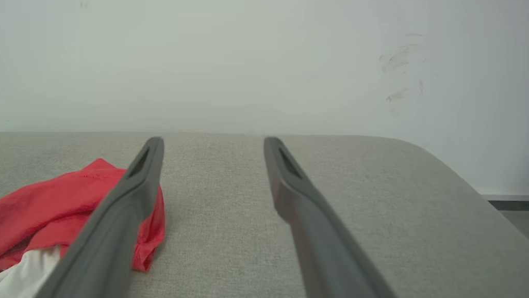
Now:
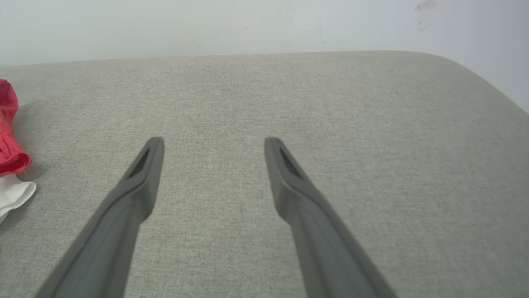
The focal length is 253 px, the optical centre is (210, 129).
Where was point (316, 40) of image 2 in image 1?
[304, 121]
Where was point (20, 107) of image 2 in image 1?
[56, 173]
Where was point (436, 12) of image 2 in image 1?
[404, 102]
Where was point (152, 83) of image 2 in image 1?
[167, 158]
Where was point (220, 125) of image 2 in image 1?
[224, 199]
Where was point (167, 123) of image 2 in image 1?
[180, 195]
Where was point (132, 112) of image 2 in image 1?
hidden
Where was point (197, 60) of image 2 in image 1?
[204, 138]
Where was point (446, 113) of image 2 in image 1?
[406, 196]
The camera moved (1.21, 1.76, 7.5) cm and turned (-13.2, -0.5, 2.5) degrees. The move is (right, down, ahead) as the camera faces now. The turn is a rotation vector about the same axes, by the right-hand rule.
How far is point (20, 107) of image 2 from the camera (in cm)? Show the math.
In image 1: (56, 173)
Lens distortion: small
Corrected for the turn = (56, 173) rotated by (13.2, 0.5, -2.5) degrees = (62, 121)
Parallax in x = 62 - 20 = 42 px
Pixels from centre = 62 - 210 = -148 px
Depth = (focal length * move right - pixels from centre * move ahead) / parallax = (253 * 1.21 - (-148) * 7.5) / 42 = (306.13 - (-1110)) / 42 = 1416.13 / 42 = 33.7 cm
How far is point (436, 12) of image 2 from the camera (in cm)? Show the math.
In image 1: (404, 102)
Lens distortion: too large to triangulate
Estimated depth ~ 49.6 cm
